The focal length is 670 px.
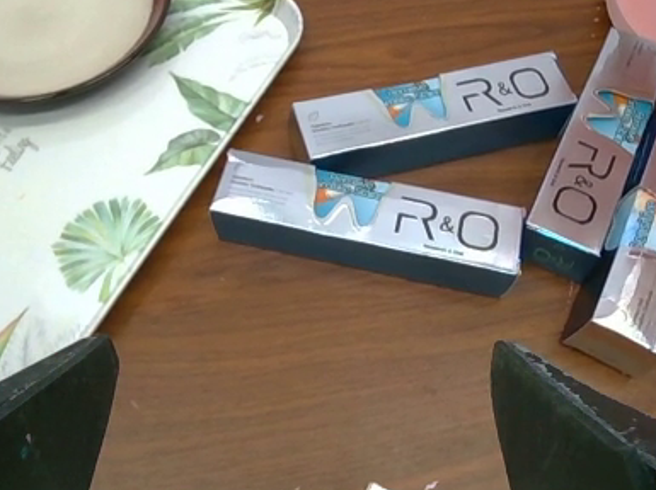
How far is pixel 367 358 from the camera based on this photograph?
0.397 m

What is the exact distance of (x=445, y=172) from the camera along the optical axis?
18.06 inches

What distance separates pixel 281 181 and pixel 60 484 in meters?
0.299

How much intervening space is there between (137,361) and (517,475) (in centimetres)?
30.5

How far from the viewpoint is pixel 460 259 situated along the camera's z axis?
0.384 meters

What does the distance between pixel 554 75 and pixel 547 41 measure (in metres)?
0.085

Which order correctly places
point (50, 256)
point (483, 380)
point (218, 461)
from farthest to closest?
point (50, 256) > point (483, 380) > point (218, 461)

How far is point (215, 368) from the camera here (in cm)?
39.2

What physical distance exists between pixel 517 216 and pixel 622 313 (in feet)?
0.267

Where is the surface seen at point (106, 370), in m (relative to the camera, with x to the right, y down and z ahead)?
(-0.048, 0.027, 0.144)

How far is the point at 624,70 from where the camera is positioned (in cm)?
45.3

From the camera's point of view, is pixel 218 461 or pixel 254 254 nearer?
pixel 218 461

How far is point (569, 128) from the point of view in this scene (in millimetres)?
431

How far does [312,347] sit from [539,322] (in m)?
0.141

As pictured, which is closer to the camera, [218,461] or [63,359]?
[63,359]

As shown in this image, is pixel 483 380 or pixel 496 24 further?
pixel 496 24

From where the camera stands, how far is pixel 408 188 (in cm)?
40.6

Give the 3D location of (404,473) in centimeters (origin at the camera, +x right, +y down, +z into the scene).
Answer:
(4.3, 12.7, 36.6)

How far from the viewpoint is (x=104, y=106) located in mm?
472

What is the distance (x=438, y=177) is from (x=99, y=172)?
0.229 metres

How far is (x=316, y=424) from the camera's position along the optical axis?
378mm

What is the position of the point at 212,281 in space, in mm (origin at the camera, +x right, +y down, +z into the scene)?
(-72, 23, 418)

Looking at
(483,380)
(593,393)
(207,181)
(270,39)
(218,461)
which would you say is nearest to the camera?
(593,393)
